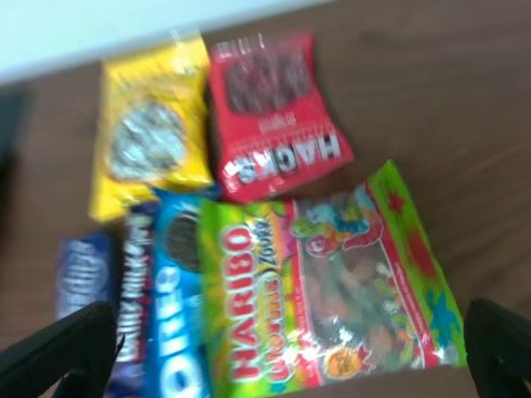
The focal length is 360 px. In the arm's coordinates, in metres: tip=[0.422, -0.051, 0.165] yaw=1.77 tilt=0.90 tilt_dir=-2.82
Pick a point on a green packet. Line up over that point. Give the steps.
Green packet: at (333, 311)
Going straight down, the gripper lands at: (321, 356)
Error right in the image ~ 0.010 m
Error up in the image ~ 0.028 m
Image right, in the arm's axes = (cos(yaw), sin(yaw)) = (cos(1.77), sin(1.77)) = (-0.198, 0.980)
Image up, in the arm's axes = (-sin(yaw), cos(yaw)) = (-0.980, -0.198)
Move = error right * image right + error up * image up = 0.010 * (-0.198, 0.980) + 0.028 * (-0.980, -0.198) = (-0.029, 0.004) m
Goal = tip + move = (0.422, -0.051) + (-0.029, 0.004) = (0.393, -0.047) m
Distance to move = sqrt((-0.029)**2 + 0.004**2) = 0.029 m
Lined up to begin with (within 0.02 m)? 0.029 >= 0.02, so no
